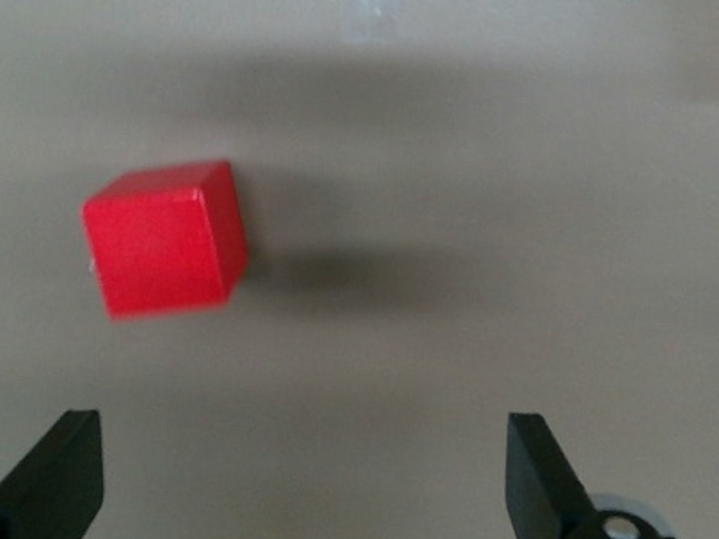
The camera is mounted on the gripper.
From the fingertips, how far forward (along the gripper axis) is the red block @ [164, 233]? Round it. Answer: 10 centimeters
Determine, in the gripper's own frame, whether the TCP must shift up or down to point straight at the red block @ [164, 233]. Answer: Up
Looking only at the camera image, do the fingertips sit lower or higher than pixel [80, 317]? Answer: Lower
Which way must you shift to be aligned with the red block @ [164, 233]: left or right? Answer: Left
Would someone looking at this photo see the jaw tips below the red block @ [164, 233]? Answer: Yes
